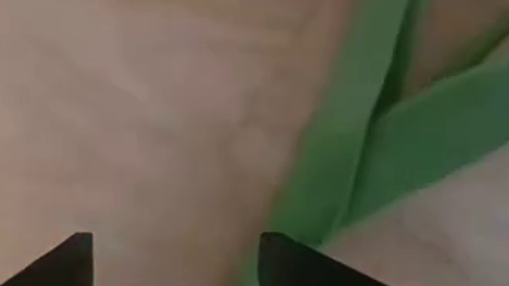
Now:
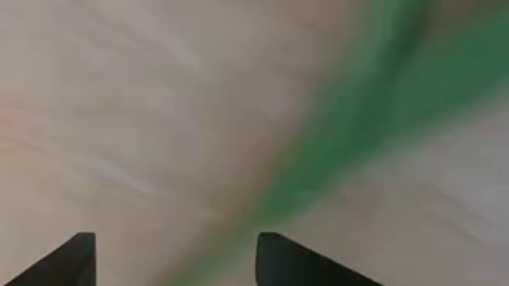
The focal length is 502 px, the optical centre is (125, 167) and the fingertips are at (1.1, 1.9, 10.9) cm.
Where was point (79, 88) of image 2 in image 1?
[51, 149]
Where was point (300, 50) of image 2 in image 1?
[282, 105]
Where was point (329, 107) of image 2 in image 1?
[314, 162]
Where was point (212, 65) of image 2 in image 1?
[191, 123]
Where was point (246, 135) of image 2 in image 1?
[229, 197]
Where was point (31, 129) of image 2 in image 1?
[1, 193]
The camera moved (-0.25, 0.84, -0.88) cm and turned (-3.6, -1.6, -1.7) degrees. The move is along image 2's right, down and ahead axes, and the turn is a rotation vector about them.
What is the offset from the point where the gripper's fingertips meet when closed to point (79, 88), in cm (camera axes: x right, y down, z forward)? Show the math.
Match in image 1: (51, 149)
Lens distortion: small
Corrected for the turn = (51, 149) rotated by (3.6, 1.6, 1.7) degrees = (66, 115)
Shift in y = 115 - 88 = 27 px
Pixels from centre = 115 - 167 = -52 px
Depth = (focal length * move down - pixels from centre * move ahead) / shift = (502 * 0.84 - (-52) * (-0.88)) / 27 = (421.68 - 45.76) / 27 = 375.92 / 27 = 13.9 cm
Right of the camera = (x - centre x) * depth / focal length = (79 - 125) * 13.9 / 502 = -1.3 cm
Down from the camera = (y - centre y) * depth / focal length = (88 - 167) * 13.9 / 502 = -2.2 cm
From the fingertips = (right, down, depth) - fingertips = (-1.3, -2.2, 13.9) - (1.1, 1.9, 10.9) = (-2.4, -4.1, 3.0) cm
Would closing now pinch that exact spot? no
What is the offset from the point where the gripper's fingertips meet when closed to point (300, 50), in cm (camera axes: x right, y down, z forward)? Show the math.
Match in image 1: (282, 105)
Lens distortion: small
Corrected for the turn = (282, 105) rotated by (3.6, 1.6, 1.7) degrees = (301, 77)
Shift in y = 77 - 50 = 27 px
Pixels from centre = 77 - 167 = -90 px
Depth = (focal length * move down - pixels from centre * move ahead) / shift = (502 * 0.84 - (-90) * (-0.88)) / 27 = (421.68 - 79.2) / 27 = 342.48 / 27 = 12.7 cm
Right of the camera = (x - centre x) * depth / focal length = (300 - 125) * 12.7 / 502 = 4.4 cm
Down from the camera = (y - centre y) * depth / focal length = (50 - 167) * 12.7 / 502 = -3.0 cm
From the fingertips = (right, down, depth) - fingertips = (4.4, -3.0, 12.7) - (1.1, 1.9, 10.9) = (3.3, -4.9, 1.8) cm
Would closing now pinch that exact spot? no
